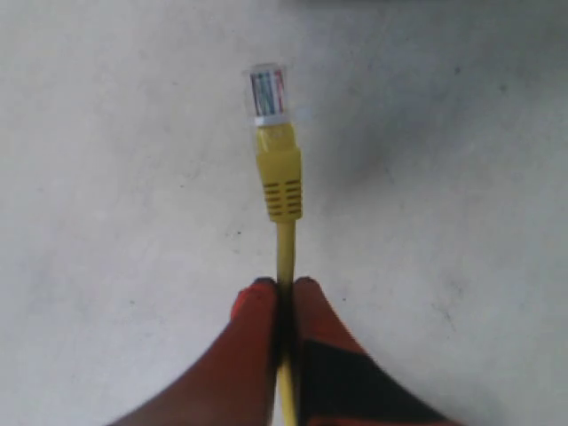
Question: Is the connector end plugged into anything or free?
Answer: Free, not plugged in

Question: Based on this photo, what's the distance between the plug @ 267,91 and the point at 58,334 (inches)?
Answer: 5.0

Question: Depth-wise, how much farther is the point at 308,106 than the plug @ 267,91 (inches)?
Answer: 2.3

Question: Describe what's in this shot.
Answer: A yellow network cable with a clear connector end is held between blurry reddish gripper fingers above a pale, speckled surface.

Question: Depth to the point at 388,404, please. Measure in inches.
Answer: 2.5

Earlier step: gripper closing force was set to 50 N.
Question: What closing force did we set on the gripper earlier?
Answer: The gripper closing force was set to 50 N.

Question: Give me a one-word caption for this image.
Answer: Cable

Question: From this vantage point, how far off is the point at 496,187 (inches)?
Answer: 6.5

